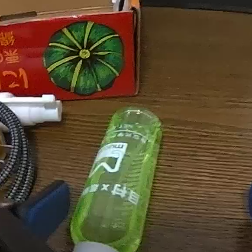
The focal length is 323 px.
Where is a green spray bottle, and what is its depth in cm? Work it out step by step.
Pixel: (119, 182)
Edge pixels: (83, 189), (148, 203)
Apparent size = √((148 - 83)² + (203 - 189)²) = 66 px
Real size ≈ 3.1 cm
Depth = focal length × real size / apparent size = 323 × 3.1 / 66 = 15.2 cm
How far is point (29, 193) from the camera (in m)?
0.173
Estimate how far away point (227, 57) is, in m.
0.309
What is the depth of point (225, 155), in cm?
20.1
